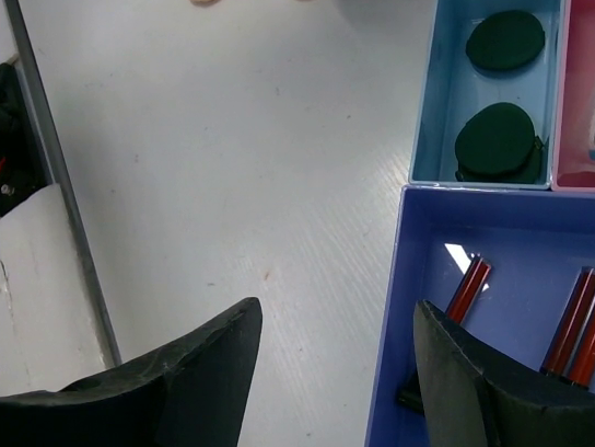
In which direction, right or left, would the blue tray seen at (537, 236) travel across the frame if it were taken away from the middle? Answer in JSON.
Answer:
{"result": "right"}
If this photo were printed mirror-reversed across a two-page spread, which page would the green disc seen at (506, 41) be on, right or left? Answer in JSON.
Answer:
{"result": "left"}
